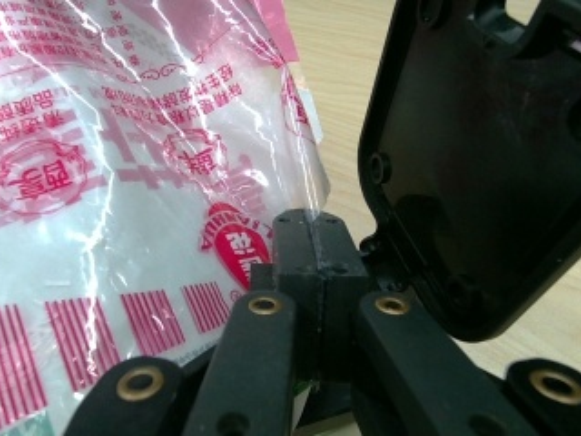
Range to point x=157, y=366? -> 61mm
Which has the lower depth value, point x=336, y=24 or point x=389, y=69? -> point x=389, y=69
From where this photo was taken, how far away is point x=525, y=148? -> 75mm
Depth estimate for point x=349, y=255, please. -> 91mm
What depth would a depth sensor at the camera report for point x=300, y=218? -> 121mm
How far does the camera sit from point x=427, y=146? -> 105mm
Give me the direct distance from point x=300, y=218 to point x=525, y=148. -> 63mm
